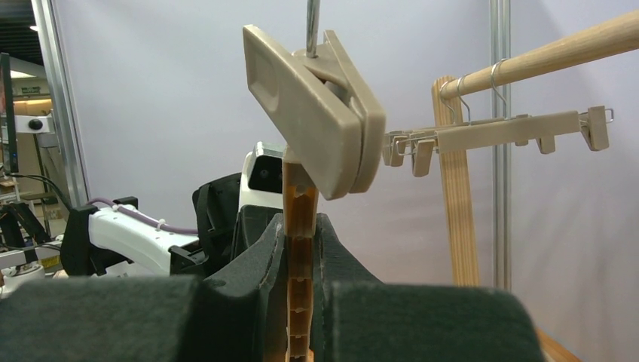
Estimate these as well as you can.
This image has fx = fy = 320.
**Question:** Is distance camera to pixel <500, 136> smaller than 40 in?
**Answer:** yep

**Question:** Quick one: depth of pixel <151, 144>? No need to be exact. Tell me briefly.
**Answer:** Maybe 30 in.

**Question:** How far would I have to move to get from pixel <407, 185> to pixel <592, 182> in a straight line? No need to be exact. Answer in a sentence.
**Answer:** They're about 14 in apart.

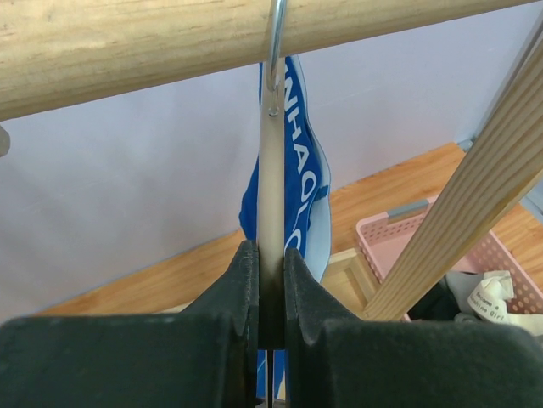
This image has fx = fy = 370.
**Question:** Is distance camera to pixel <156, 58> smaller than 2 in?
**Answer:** nope

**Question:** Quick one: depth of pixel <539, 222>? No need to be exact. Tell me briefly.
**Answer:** Maybe 27 in.

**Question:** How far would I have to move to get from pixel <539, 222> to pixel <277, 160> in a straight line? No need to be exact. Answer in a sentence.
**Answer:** They're about 30 in apart.

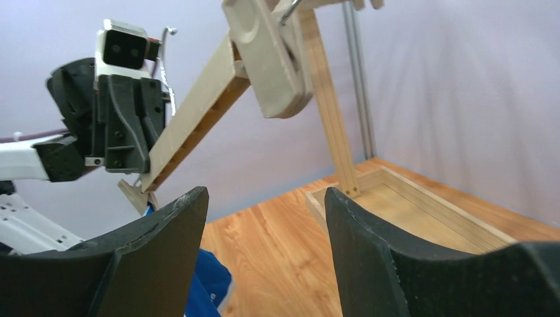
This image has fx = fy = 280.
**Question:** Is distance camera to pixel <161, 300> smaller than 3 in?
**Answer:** nope

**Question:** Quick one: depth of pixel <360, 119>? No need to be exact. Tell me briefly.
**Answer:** Maybe 37 in.

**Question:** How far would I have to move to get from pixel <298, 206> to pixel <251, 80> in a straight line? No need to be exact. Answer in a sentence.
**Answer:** They're about 28 in apart.

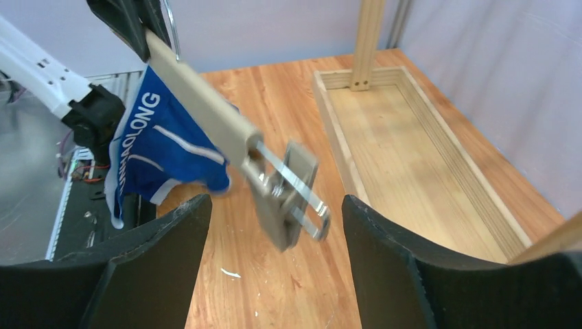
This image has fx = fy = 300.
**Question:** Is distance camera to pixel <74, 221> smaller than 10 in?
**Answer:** nope

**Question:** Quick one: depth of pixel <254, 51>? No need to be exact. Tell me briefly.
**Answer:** Maybe 32 in.

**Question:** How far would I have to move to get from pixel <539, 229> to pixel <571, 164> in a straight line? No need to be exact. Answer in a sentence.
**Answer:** They're about 5 in apart.

